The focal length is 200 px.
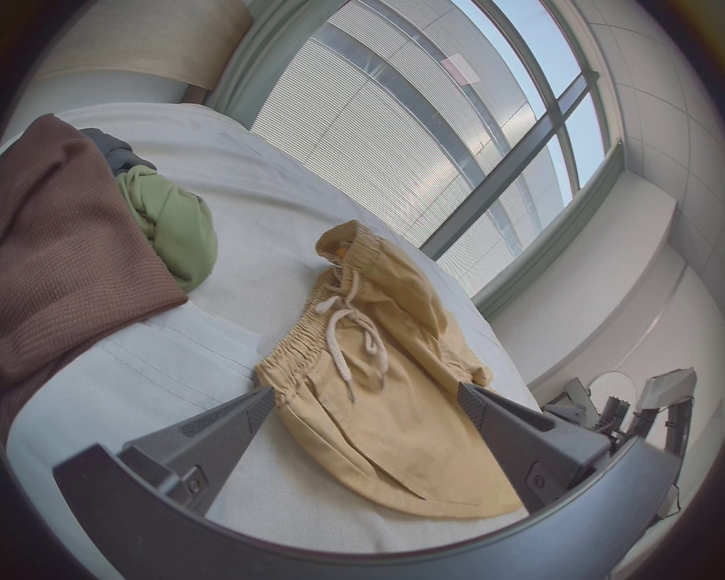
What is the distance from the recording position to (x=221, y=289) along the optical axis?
14.4cm

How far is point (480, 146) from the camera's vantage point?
0.98m

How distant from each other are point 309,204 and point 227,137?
0.37m

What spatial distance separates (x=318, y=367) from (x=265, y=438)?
61 mm

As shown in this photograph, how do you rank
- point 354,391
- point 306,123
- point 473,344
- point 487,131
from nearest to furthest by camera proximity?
point 354,391 < point 473,344 < point 306,123 < point 487,131

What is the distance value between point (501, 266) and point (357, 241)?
6.119 feet

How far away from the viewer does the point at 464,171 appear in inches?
42.97

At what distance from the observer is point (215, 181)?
22.9cm

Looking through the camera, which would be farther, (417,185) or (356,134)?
(417,185)

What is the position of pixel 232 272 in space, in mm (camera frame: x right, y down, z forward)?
(-122, -17, 163)

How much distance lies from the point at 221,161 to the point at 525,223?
1.98 metres

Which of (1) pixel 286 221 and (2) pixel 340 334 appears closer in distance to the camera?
(2) pixel 340 334

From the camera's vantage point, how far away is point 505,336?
161.6 cm

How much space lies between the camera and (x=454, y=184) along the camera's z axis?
1143 mm

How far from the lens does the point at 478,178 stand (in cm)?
113.3

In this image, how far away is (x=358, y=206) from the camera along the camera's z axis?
2.894 feet

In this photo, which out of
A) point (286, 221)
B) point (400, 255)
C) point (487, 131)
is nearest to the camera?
point (400, 255)

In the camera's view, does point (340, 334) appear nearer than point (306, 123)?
Yes

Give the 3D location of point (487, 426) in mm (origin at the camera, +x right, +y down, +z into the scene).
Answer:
(52, 56, 62)

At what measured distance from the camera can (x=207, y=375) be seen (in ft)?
0.26

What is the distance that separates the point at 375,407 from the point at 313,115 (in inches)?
46.58

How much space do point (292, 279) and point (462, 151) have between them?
1.39 m

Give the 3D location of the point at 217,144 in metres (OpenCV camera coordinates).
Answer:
(-0.339, -0.343, 0.324)
